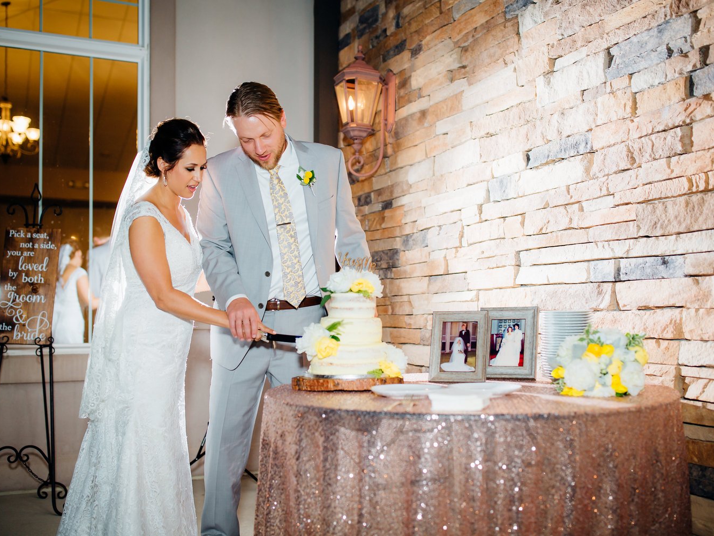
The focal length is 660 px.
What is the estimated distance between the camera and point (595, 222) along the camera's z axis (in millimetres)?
2391

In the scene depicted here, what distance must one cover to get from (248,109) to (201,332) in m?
2.21

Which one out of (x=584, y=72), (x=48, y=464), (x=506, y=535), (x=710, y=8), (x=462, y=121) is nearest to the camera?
(x=506, y=535)

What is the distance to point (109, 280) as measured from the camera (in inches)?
97.0

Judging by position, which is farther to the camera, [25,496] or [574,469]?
[25,496]

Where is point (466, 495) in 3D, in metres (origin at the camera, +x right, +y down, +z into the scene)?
(0.23, 0.48, 1.39)

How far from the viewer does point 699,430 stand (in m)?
2.06

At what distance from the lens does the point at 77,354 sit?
414cm

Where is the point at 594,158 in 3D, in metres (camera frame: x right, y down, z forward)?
(0.87, -0.40, 2.40)

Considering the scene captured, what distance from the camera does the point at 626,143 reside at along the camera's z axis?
7.42 feet

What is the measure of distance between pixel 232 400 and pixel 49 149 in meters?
2.62

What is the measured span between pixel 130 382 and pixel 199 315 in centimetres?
35

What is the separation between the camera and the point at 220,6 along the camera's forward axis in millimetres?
4502

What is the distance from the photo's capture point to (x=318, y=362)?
1.84 metres

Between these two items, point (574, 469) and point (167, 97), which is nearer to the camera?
point (574, 469)

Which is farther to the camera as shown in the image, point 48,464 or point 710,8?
point 48,464

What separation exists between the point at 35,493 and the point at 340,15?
12.0 ft

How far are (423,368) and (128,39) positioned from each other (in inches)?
116

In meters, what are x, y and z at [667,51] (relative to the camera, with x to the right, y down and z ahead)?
(1.01, -0.70, 2.13)

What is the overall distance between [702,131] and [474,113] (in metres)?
1.23

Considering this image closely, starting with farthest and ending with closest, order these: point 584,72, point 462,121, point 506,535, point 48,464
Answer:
point 48,464 → point 462,121 → point 584,72 → point 506,535

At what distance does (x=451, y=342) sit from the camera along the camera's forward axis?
206 cm

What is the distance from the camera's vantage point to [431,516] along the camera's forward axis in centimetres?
140
